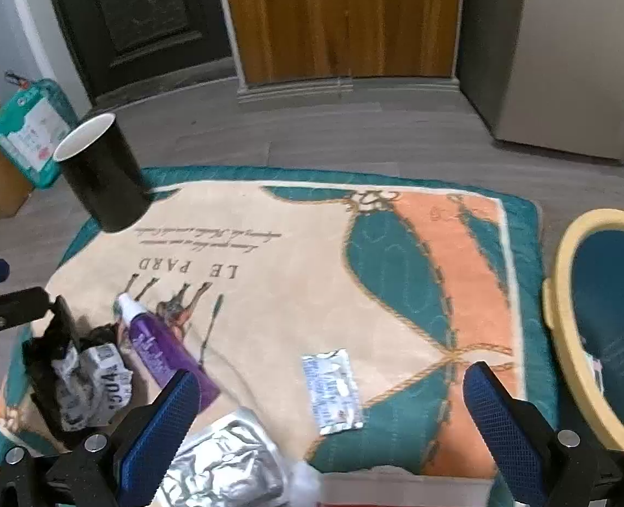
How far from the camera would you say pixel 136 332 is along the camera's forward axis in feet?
0.750

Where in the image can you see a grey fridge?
(577, 26)

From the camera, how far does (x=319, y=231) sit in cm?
30.1

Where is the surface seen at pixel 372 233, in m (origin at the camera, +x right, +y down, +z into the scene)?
(0.053, -0.018, 0.292)

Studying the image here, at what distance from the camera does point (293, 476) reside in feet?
0.554

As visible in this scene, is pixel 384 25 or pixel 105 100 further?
pixel 105 100

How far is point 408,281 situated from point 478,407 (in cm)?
16.9

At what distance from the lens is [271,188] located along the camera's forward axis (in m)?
0.341

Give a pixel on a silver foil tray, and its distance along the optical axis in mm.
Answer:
[223, 478], 170 mm

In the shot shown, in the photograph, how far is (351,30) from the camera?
728 mm

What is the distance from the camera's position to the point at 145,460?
0.067 metres

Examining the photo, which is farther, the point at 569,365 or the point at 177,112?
the point at 177,112

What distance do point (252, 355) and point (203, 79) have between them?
1317 millimetres

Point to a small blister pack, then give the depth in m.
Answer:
[333,391], 0.208 m

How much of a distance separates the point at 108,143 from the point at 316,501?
0.348 metres

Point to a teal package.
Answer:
(33, 130)

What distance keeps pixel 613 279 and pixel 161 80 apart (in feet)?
5.442

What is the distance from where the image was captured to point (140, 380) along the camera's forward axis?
0.230 metres

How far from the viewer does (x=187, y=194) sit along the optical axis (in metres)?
0.357

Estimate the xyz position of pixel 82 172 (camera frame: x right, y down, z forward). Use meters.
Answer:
(-0.231, -0.084, 0.273)

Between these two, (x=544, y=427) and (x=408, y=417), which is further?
(x=408, y=417)
